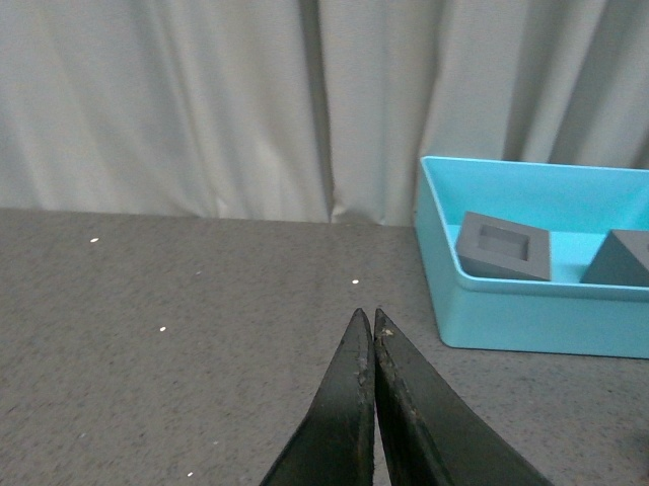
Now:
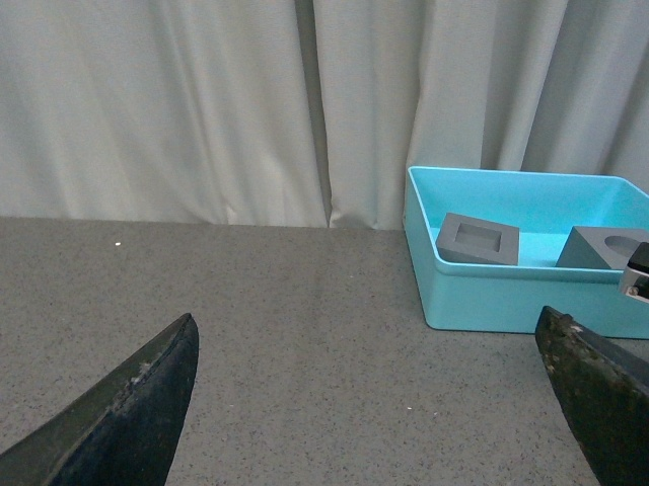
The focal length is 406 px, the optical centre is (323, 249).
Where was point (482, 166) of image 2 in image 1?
[504, 157]
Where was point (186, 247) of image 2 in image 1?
[170, 245]
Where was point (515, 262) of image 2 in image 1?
[547, 275]
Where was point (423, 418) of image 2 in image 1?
hidden
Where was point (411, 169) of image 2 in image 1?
[424, 160]
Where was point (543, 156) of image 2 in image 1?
[572, 146]
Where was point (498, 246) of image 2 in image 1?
[526, 253]
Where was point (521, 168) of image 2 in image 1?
[549, 159]
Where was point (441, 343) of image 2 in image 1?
[458, 365]
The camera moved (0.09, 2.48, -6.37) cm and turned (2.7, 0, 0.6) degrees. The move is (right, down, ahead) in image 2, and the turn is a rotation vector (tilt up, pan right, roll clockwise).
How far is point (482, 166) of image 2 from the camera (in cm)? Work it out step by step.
Same point in image 1: (504, 157)
Lens distortion: small
With the camera's turn undone = (504, 157) rotated by (-2.7, 0, -0.6) degrees = (501, 175)
Parallax in x = 501 - 482 = 19 px
Pixels from centre = 501 - 323 = 178 px
Depth = (focal length · move right - pixels from centre · move ahead) / parallax = (406 · 0.09 - 178 · (-6.37)) / 19 = (36.54 - (-1133.86)) / 19 = 1170.4 / 19 = 61.6 cm
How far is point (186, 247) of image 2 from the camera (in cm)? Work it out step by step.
Same point in image 1: (170, 245)
Lens distortion: small
With the camera's turn undone = (170, 245) rotated by (-2.7, 0, -0.6) degrees = (170, 266)
Parallax in y = 266 - 247 = 19 px
Pixels from centre = 266 - 249 = 17 px
Depth = (focal length · move down - pixels from centre · move ahead) / parallax = (406 · 2.48 - 17 · (-6.37)) / 19 = (1006.88 - (-108.29)) / 19 = 1115.17 / 19 = 58.7 cm
